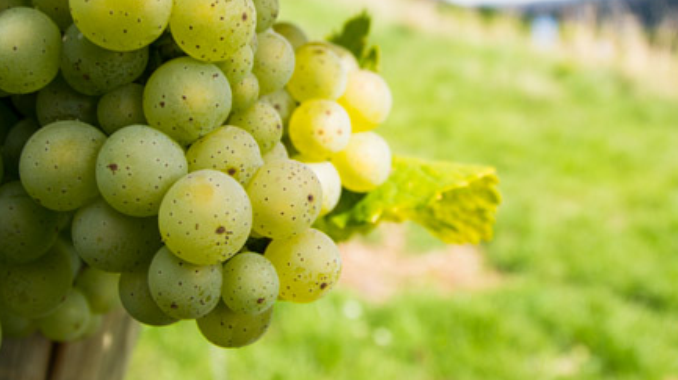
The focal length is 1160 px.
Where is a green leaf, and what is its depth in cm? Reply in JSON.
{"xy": [426, 202], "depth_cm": 22.9}
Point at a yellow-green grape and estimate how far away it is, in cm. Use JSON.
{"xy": [121, 0], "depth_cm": 17.5}
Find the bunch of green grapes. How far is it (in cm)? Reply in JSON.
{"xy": [104, 96], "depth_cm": 19.1}
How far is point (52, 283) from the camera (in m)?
0.198
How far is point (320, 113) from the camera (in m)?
0.215
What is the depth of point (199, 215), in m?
0.174
